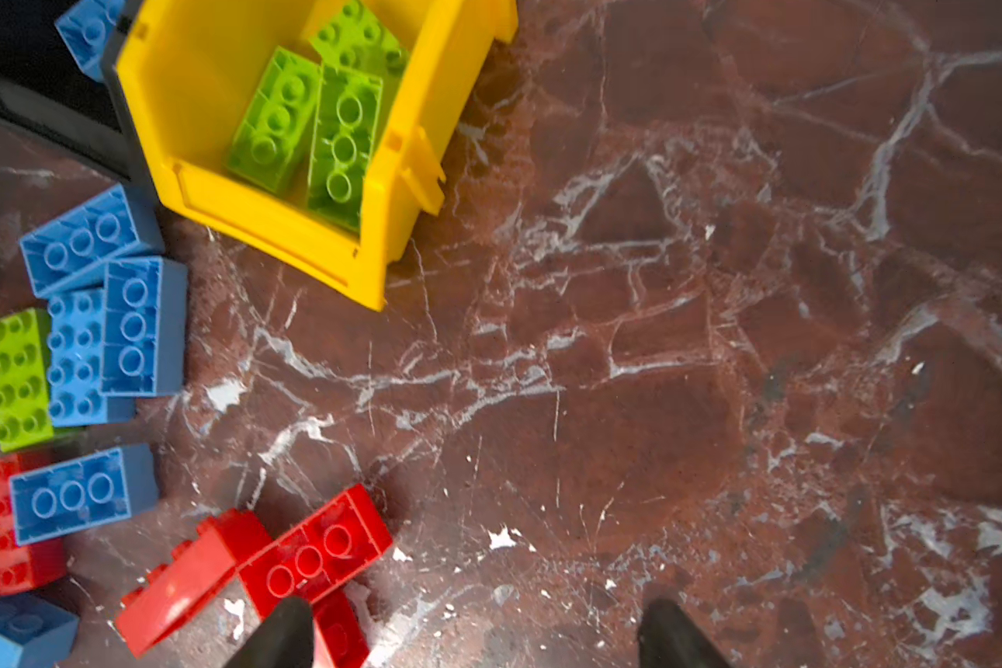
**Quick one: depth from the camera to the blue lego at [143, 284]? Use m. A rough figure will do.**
0.27 meters.

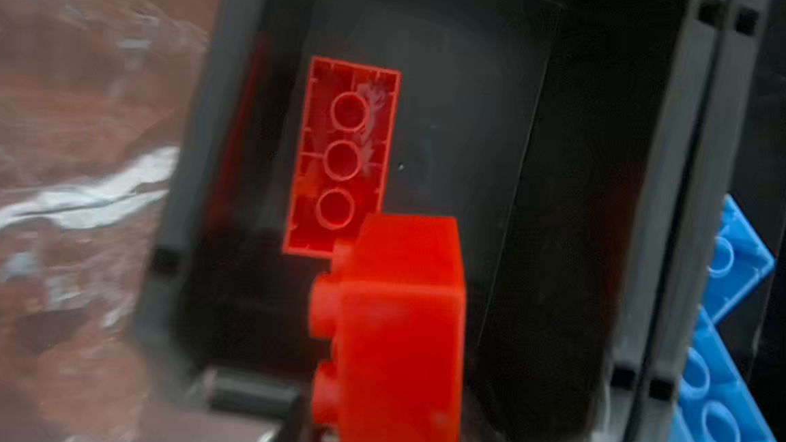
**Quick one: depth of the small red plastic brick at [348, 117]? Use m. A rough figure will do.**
0.16 meters.

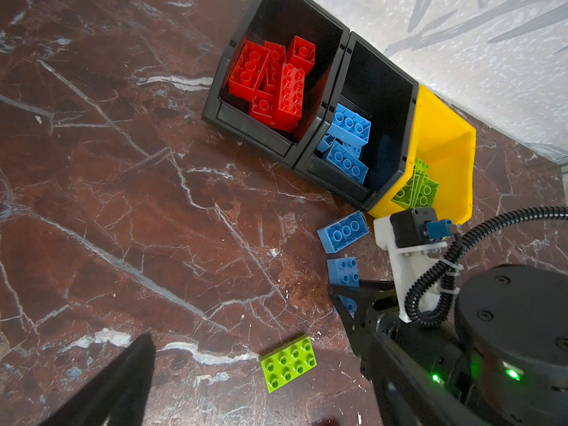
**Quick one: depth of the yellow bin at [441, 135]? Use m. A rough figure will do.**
0.38 meters.

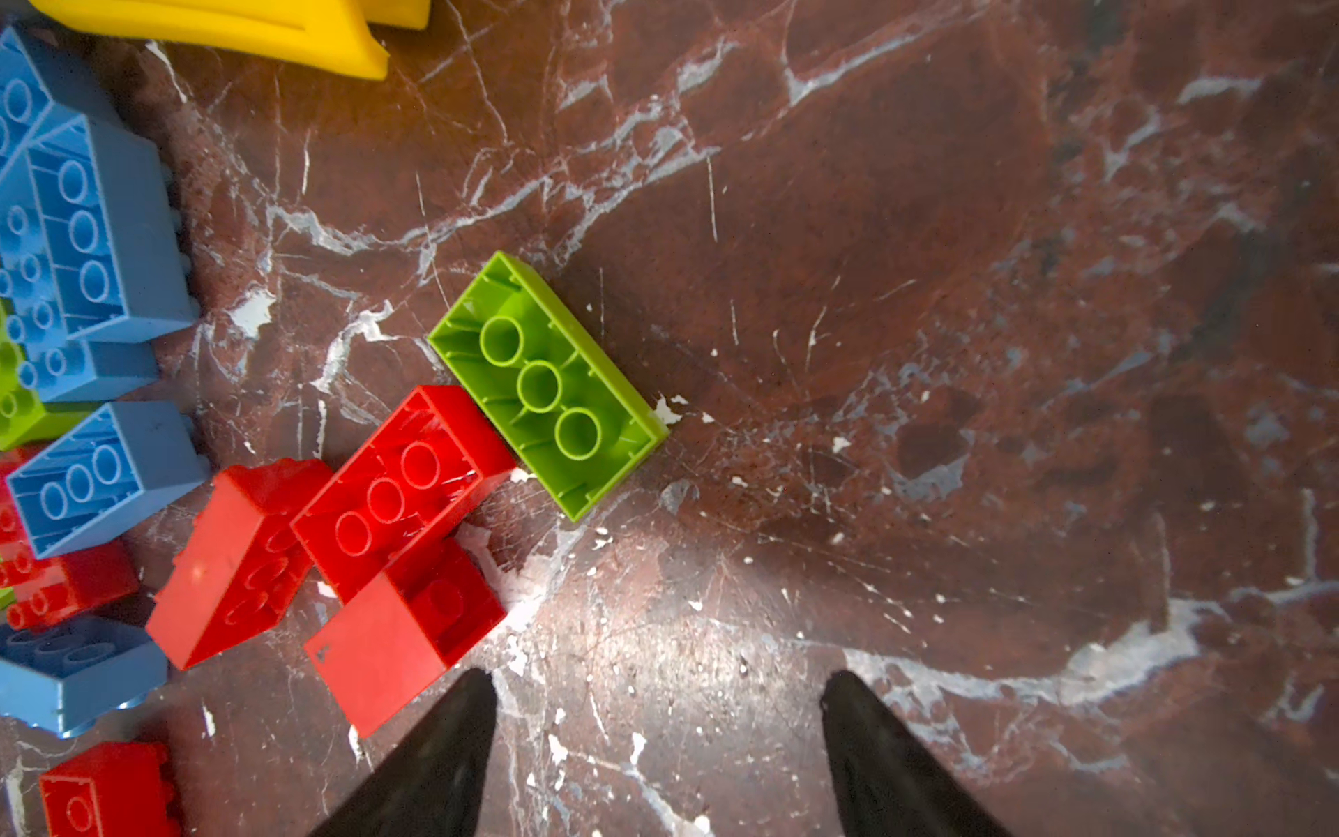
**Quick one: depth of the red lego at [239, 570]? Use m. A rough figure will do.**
0.15 meters.

